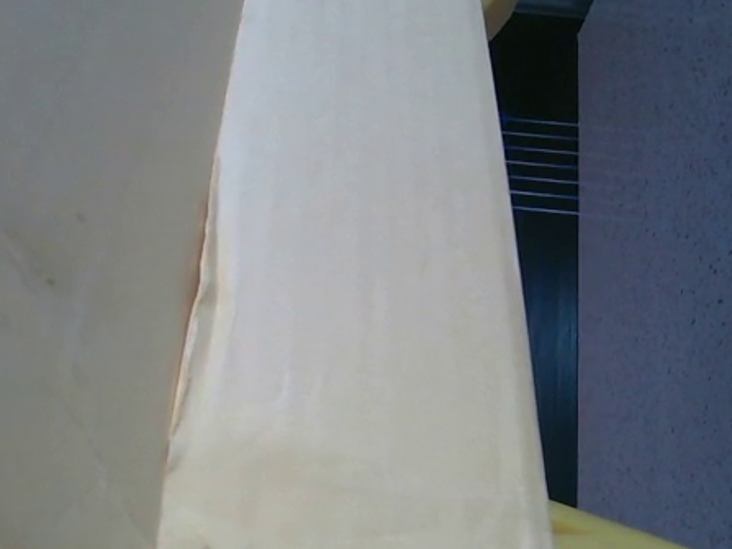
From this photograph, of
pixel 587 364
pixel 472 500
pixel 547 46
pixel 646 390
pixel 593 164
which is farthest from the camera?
pixel 547 46

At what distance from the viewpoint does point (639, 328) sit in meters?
0.490

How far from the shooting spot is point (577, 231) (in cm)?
67.9

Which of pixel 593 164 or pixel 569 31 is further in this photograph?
pixel 569 31

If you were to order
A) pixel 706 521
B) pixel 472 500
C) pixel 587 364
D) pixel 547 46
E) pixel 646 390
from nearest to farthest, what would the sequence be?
1. pixel 472 500
2. pixel 706 521
3. pixel 646 390
4. pixel 587 364
5. pixel 547 46

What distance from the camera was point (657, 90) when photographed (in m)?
0.516

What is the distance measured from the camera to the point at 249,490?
0.065 meters

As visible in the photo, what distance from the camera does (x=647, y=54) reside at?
0.546 meters

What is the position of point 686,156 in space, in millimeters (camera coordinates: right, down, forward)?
(221, -81, 448)

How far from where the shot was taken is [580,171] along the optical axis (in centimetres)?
69.5

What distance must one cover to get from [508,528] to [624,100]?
0.594 metres

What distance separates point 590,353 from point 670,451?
0.181 metres

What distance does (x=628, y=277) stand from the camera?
0.526 m

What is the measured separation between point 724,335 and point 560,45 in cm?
50.7

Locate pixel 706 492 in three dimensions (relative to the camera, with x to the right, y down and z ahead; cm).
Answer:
(19.4, 12.4, 36.5)

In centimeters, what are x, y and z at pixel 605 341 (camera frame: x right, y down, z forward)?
(20.6, 5.8, 55.7)

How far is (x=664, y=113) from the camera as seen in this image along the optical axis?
1.624ft

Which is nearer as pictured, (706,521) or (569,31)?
(706,521)

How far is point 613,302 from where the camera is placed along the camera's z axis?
0.552 m

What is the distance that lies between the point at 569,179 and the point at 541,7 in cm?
22.8

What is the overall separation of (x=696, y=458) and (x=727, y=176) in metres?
0.169

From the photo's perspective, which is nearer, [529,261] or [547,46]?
[529,261]

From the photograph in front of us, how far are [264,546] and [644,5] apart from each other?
62.0 cm
